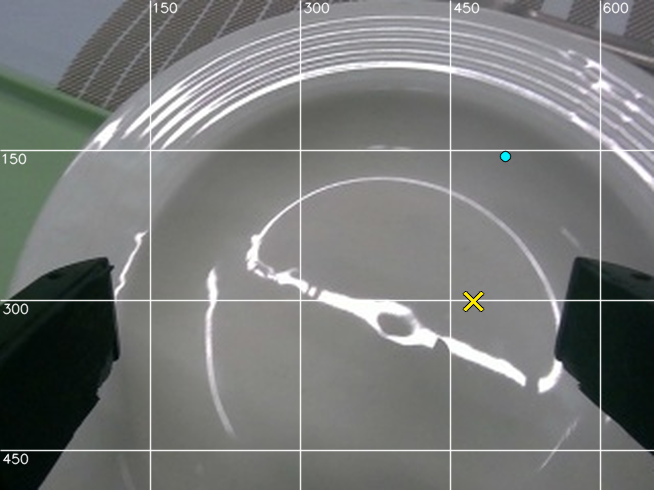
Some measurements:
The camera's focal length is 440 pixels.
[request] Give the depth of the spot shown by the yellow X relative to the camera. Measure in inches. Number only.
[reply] 5.8
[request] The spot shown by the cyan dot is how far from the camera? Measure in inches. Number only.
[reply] 5.9
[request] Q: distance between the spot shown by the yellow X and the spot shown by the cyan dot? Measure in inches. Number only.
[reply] 1.9
